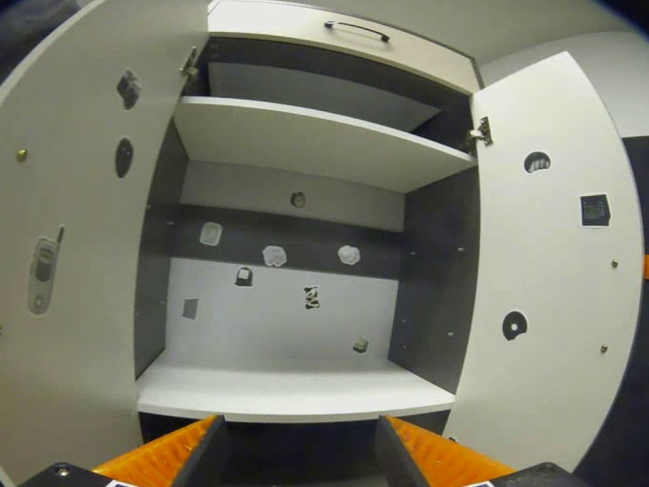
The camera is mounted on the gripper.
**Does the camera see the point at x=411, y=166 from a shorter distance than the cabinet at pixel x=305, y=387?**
No.

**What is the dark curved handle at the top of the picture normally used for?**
Pulling open a drawer or door.

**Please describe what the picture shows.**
The picture shows a white and dark grey cabinet with its two doors open, small grey cut-out pictures on its doors and back panel, and two orange gripper fingers at the bottom edge.

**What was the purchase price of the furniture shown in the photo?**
The photo does not show its price.

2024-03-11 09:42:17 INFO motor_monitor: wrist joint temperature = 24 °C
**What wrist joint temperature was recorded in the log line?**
24 °C.

